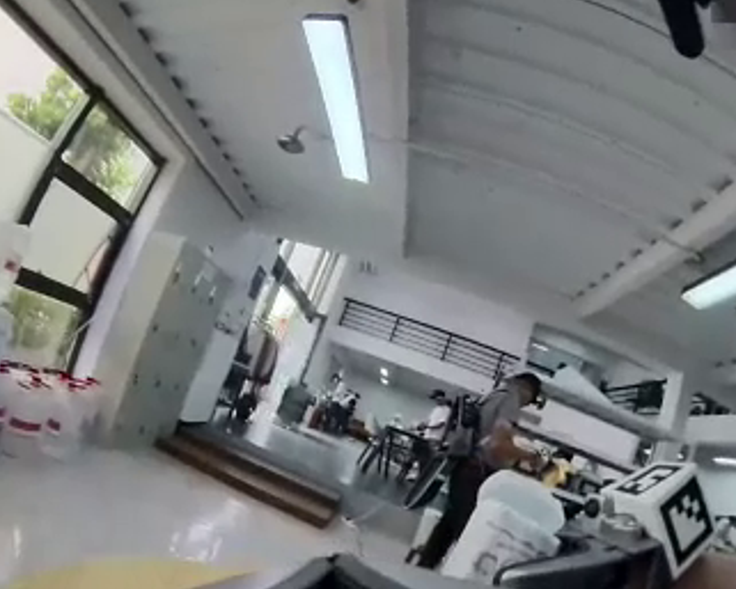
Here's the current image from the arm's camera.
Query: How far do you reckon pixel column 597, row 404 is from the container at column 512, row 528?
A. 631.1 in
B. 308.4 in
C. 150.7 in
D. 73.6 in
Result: C
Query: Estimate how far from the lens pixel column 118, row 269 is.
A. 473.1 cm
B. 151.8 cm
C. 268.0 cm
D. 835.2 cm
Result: C
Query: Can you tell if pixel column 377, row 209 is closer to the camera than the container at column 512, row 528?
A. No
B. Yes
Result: A
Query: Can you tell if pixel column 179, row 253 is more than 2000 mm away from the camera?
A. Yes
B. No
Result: A
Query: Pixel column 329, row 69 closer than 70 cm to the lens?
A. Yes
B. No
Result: B
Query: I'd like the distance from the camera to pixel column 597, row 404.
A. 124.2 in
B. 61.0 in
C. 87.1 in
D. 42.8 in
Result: A
